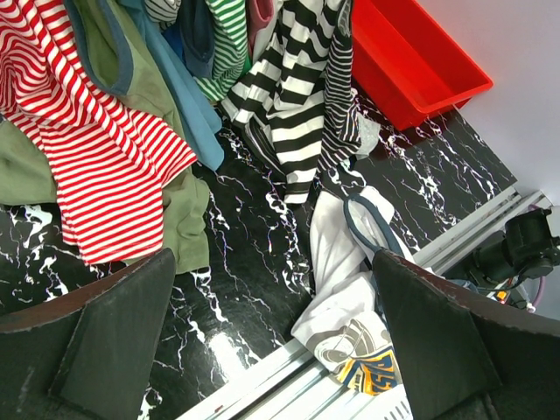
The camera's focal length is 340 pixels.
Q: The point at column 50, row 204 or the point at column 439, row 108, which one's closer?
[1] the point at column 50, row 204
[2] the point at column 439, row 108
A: 1
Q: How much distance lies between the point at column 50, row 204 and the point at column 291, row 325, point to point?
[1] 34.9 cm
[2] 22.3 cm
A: 1
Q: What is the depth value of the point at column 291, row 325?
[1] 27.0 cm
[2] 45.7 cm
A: 2
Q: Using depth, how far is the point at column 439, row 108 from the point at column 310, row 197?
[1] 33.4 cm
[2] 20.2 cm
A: 1
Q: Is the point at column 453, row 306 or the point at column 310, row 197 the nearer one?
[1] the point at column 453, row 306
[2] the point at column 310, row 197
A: 1
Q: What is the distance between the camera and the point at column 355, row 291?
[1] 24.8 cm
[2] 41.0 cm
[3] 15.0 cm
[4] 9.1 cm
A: 2
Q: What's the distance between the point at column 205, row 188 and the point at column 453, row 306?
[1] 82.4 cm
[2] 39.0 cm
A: 2
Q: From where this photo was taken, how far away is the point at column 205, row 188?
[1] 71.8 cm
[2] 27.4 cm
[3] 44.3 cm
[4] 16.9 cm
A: 3
